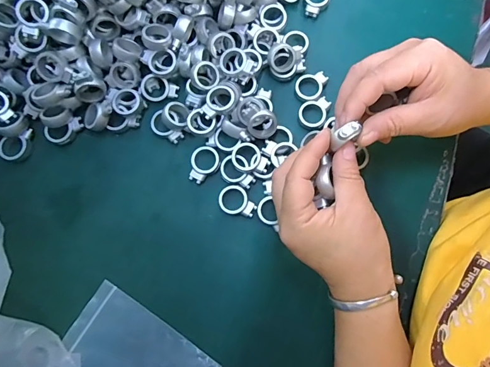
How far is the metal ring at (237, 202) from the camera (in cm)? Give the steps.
Edge pixels: (218, 204), (255, 204)
Real size ≈ 3.3 cm
Size in the image = 255 − 218 = 37 px
Focal length ≈ 360 px
Depth = focal length × real size ÷ size in the image = 360 × 3.3 ÷ 37 = 32.1 cm
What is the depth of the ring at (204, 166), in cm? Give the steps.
Edge pixels: (204, 145), (204, 180)
Real size ≈ 3.3 cm
Size in the image = 180 − 145 = 35 px
Depth = focal length × real size ÷ size in the image = 360 × 3.3 ÷ 35 = 33.9 cm
